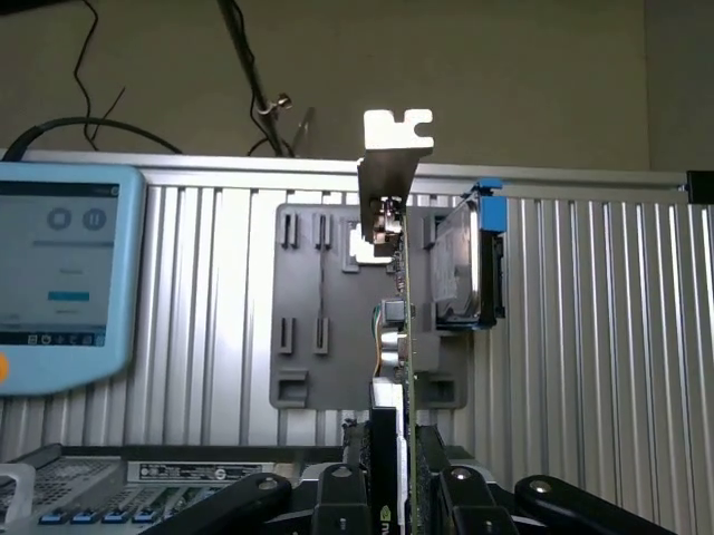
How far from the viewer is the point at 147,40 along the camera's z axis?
1392mm

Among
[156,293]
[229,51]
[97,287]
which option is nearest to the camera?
[97,287]

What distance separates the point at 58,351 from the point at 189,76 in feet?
4.007

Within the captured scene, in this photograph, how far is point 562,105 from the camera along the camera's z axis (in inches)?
56.69

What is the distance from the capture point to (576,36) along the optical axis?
4.878 feet

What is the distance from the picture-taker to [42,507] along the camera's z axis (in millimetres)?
316

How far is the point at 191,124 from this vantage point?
1.362 metres

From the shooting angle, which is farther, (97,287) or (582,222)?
(582,222)

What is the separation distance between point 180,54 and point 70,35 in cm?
34.2

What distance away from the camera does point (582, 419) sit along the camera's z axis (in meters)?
0.474

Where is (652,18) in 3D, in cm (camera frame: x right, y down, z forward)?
(100.0, -86.0, 146.8)

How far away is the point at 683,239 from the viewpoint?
508mm

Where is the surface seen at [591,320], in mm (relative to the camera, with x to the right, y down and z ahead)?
(264, 54, 488)

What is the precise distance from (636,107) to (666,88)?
9.3 centimetres

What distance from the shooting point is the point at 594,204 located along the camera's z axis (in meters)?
0.506

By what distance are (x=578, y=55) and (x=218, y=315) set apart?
1565 mm

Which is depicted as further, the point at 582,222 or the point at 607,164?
the point at 607,164
